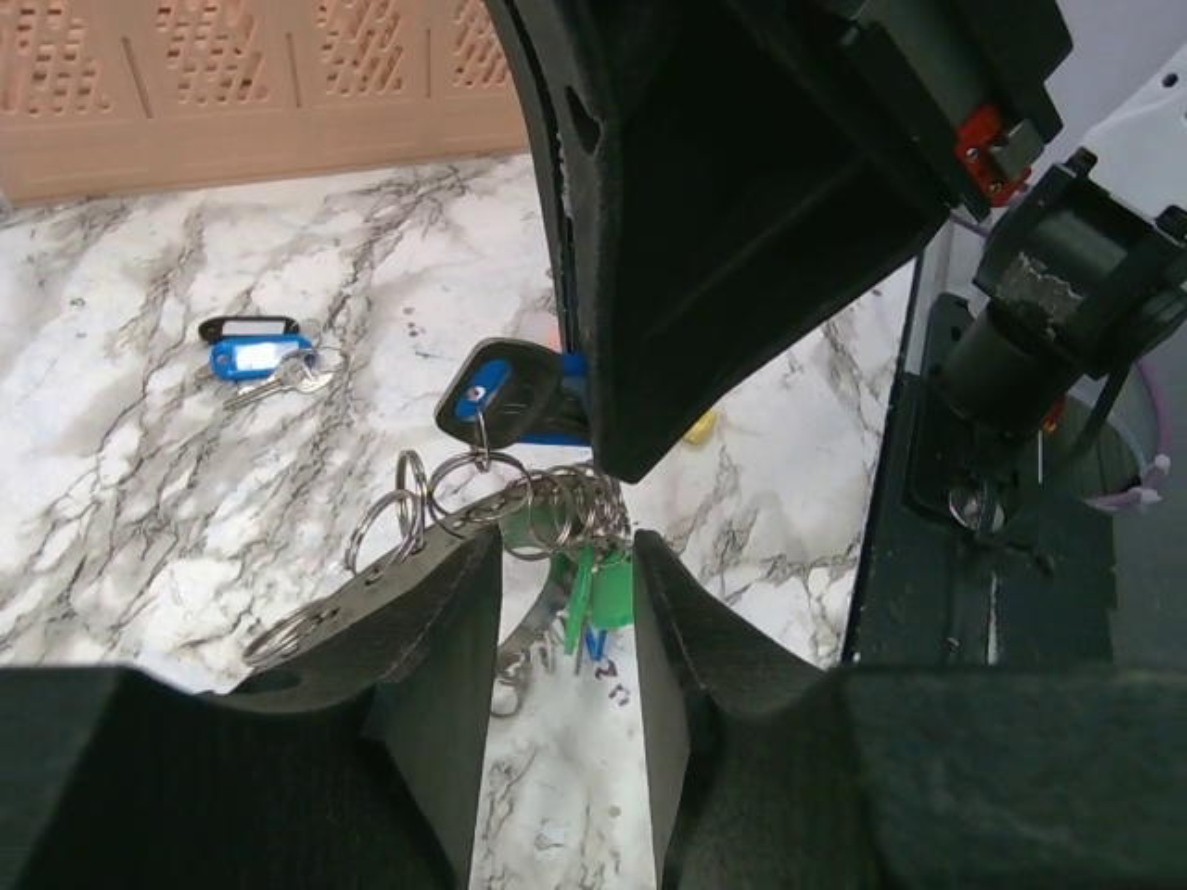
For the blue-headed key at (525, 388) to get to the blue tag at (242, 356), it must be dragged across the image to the left.
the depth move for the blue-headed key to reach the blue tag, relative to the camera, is farther
